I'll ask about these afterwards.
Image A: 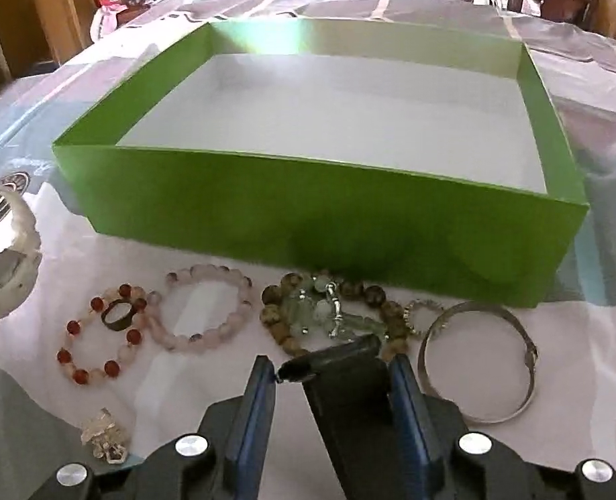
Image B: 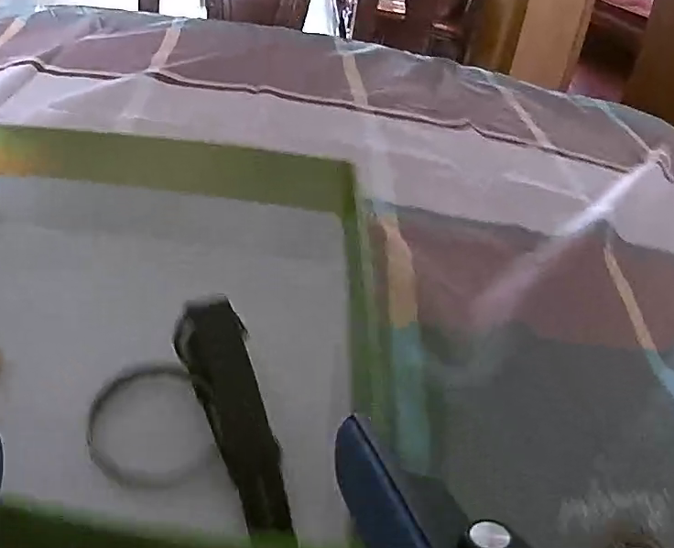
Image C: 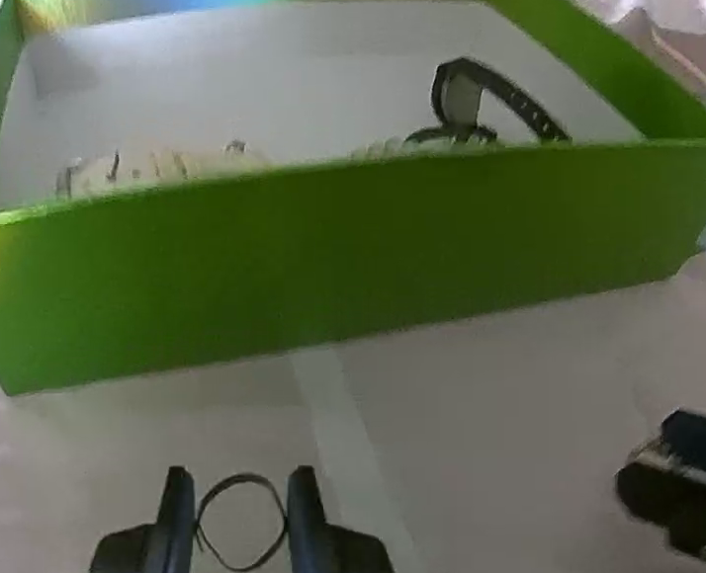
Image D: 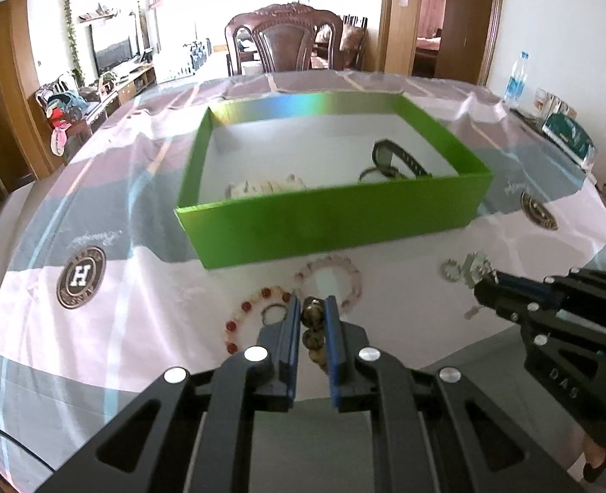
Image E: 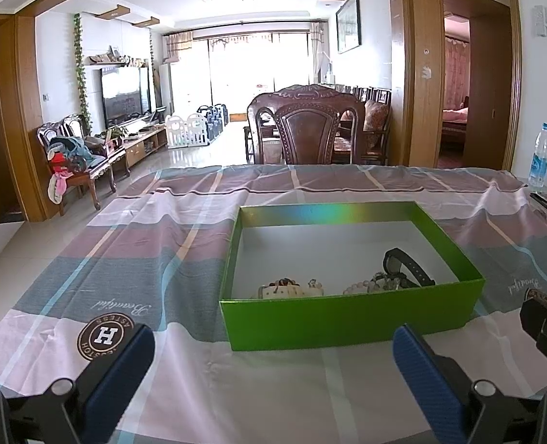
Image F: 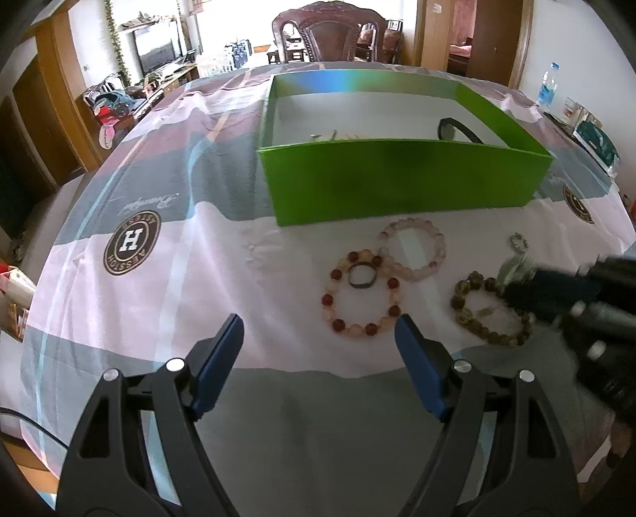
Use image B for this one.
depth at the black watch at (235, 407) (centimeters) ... 21.6
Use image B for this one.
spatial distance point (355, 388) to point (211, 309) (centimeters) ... 7.4
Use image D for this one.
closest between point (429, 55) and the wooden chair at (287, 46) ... wooden chair at (287, 46)
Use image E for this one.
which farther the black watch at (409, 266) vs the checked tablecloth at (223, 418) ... black watch
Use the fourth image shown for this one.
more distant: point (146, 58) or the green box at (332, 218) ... point (146, 58)
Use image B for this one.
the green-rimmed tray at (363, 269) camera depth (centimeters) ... 23.4
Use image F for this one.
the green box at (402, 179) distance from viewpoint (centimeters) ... 16.3
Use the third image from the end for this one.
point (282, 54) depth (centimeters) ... 80.3
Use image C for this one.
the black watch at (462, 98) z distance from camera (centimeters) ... 28.4
